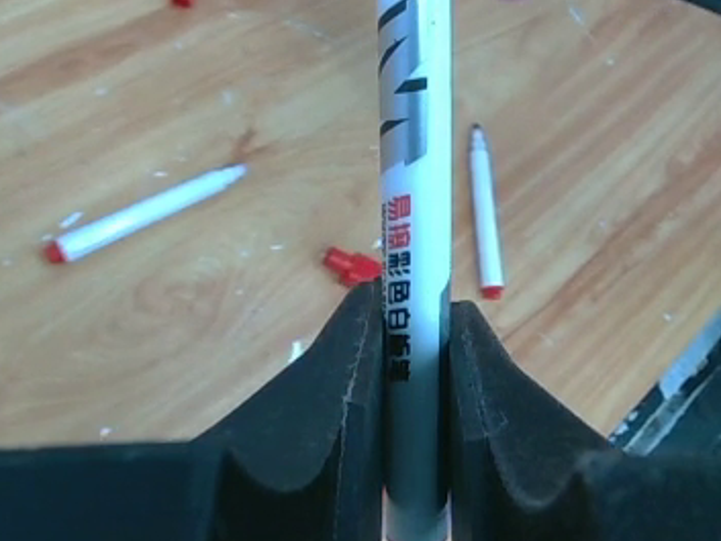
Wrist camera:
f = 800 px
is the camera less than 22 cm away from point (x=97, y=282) nope
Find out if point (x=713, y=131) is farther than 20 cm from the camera yep
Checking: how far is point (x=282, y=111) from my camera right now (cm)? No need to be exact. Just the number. 35
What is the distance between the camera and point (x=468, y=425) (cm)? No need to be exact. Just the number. 9
